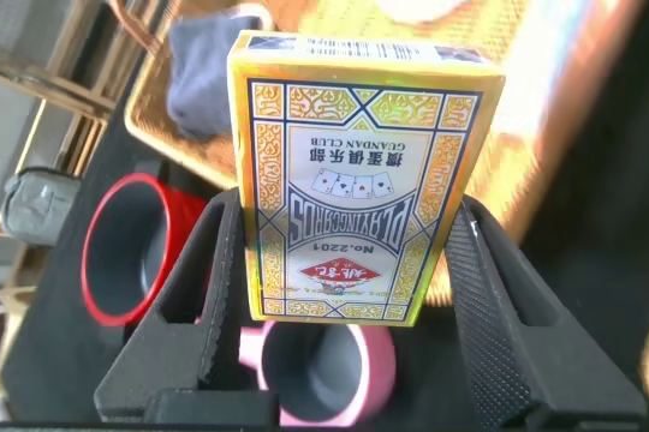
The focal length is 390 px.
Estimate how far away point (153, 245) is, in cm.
44.2
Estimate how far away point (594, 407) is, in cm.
7.2
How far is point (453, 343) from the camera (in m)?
0.259
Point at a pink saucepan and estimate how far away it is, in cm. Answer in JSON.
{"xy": [323, 365], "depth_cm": 30.9}
